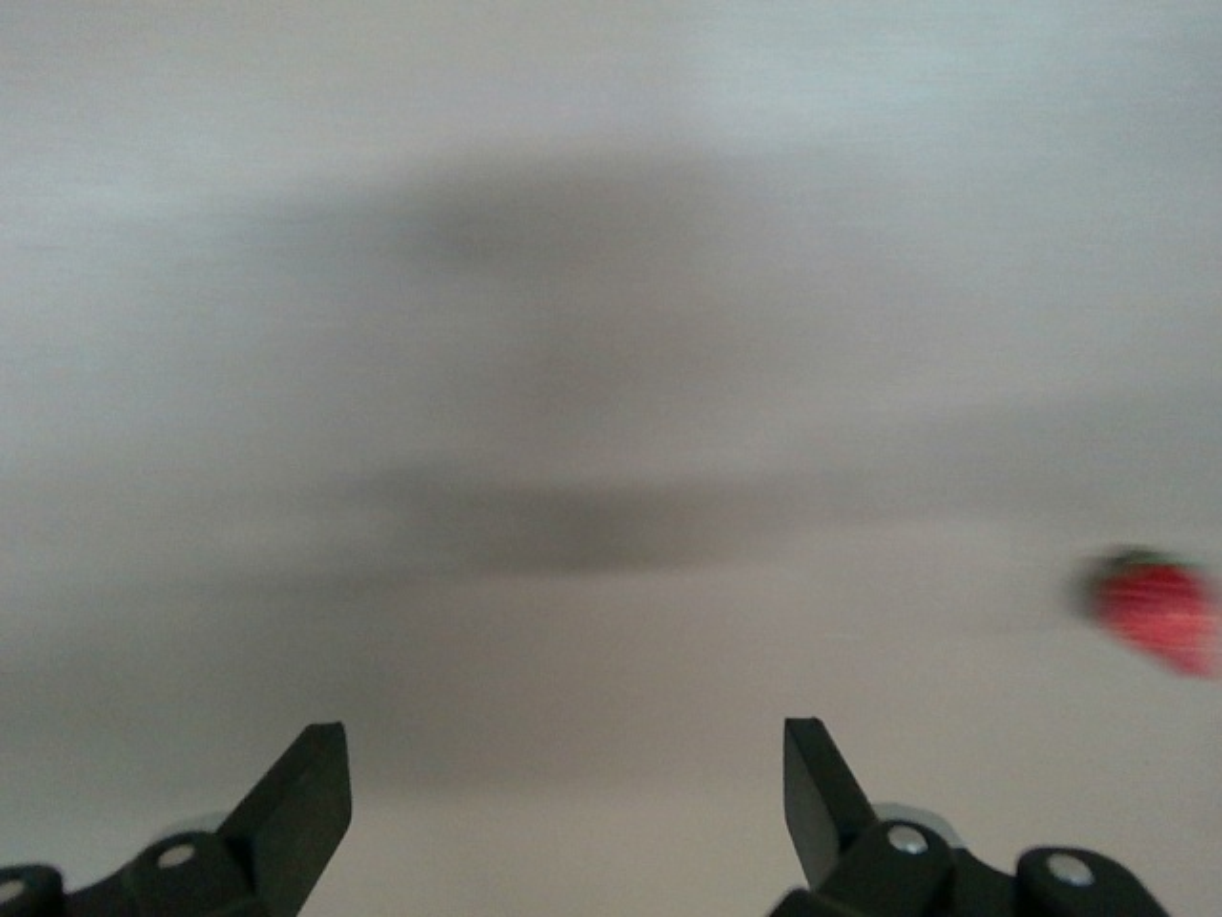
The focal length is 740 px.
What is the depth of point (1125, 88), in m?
0.20
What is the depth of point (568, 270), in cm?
23.4
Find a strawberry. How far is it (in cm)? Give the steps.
Pixel: (1154, 612)
Endpoints: (1134, 648), (1184, 562)
Apparent size = sqrt((1184 - 1134)^2 + (648 - 562)^2) = 99 px
Actual size: about 3.4 cm
Distance from the camera = focal length * actual size / apparent size = 740 * 3.4 / 99 = 25.4 cm
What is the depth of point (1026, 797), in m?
0.30
